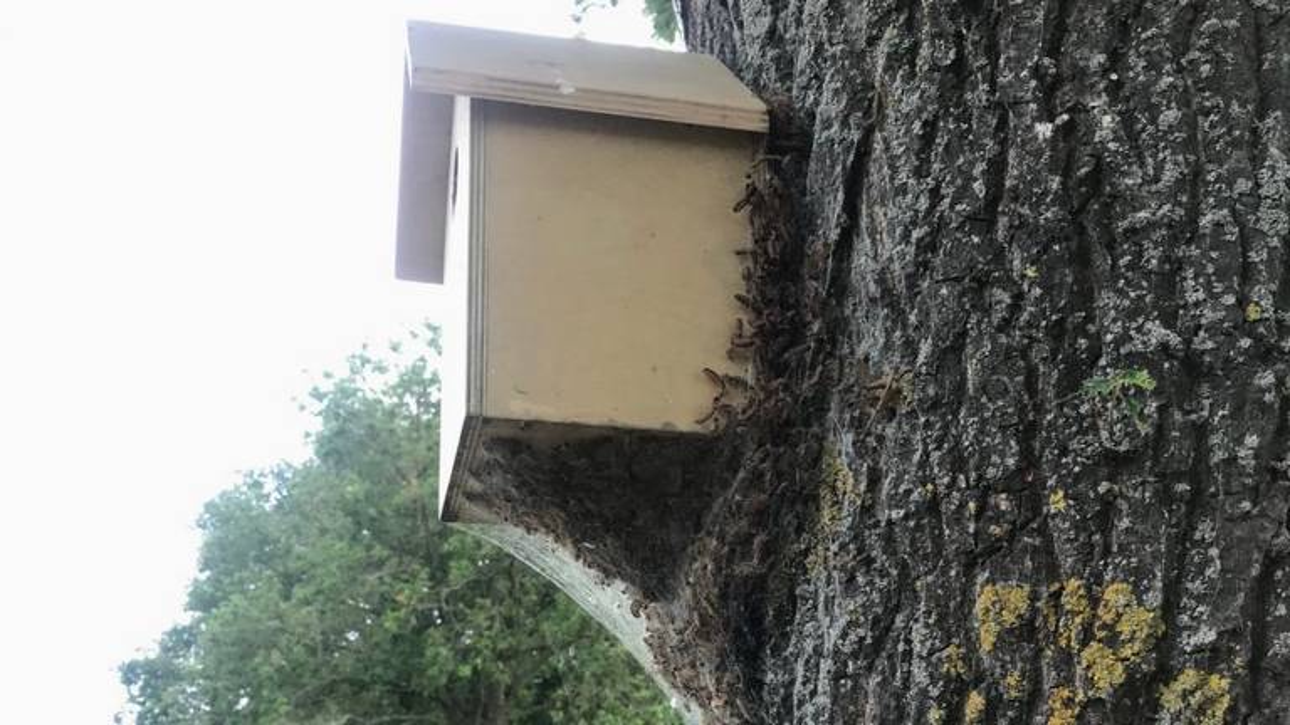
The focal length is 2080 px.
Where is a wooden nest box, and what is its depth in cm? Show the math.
Location: (571, 237)
Opposite edges: (511, 516), (578, 42)
Size in the image = √((578 − 511)² + (516 − 42)²) = 479 px
Physical size ≈ 26.4 cm
Distance = focal length × physical size / size in the image = 2080 × 26.4 / 479 = 114.6 cm
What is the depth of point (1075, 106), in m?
1.00
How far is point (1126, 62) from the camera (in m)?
1.00
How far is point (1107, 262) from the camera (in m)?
0.98
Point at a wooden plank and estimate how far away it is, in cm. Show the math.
Location: (580, 76)
Opposite edges: (409, 52), (765, 106)
Size in the image = √((765 − 409)² + (106 − 52)²) = 360 px
Physical size ≈ 20.0 cm
Distance = focal length × physical size / size in the image = 2080 × 20.0 / 360 = 115.6 cm
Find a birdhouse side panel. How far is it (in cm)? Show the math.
Location: (459, 312)
Opposite edges: (452, 507), (462, 98)
Size in the image = √((462 − 452)² + (507 − 98)²) = 409 px
Physical size ≈ 23.5 cm
Distance = focal length × physical size / size in the image = 2080 × 23.5 / 409 = 119.5 cm
